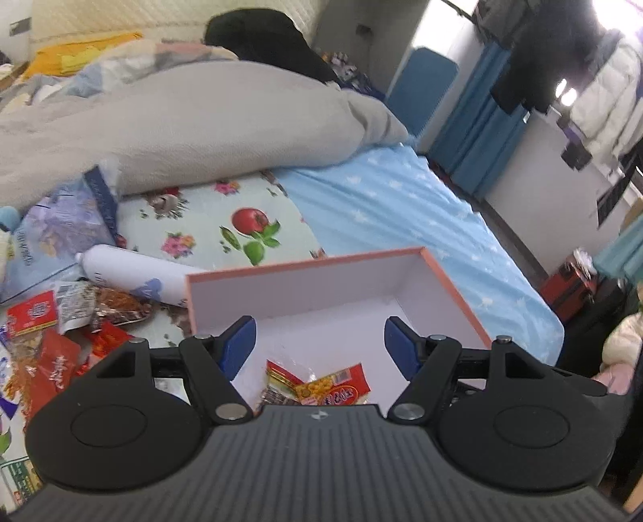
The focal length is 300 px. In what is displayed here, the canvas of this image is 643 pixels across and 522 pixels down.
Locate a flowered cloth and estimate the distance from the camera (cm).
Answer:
(193, 225), 48.3 cm

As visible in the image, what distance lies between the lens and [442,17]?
4.362 feet

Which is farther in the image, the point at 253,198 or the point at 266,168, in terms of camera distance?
the point at 266,168

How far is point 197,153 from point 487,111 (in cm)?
215.5

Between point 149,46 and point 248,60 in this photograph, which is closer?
point 149,46

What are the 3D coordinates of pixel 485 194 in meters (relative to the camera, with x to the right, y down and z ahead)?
(1.310, -0.458, 2.109)

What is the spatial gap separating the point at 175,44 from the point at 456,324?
101.4 centimetres

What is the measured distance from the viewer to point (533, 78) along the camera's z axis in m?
0.910

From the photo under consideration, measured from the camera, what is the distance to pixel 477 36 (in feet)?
4.996

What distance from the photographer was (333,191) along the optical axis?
2.154 ft

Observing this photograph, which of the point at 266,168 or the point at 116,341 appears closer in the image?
the point at 116,341

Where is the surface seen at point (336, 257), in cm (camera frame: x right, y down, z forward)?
(1.8, 0.7, 36.9)

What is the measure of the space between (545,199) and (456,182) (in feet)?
2.478

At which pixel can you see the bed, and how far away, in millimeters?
(402,208), 706 millimeters

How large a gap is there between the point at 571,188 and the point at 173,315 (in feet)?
7.492

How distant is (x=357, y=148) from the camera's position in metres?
0.807

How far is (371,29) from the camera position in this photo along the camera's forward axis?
1634 millimetres

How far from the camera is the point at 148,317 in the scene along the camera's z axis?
1.160ft

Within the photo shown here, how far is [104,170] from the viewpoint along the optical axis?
0.342 m
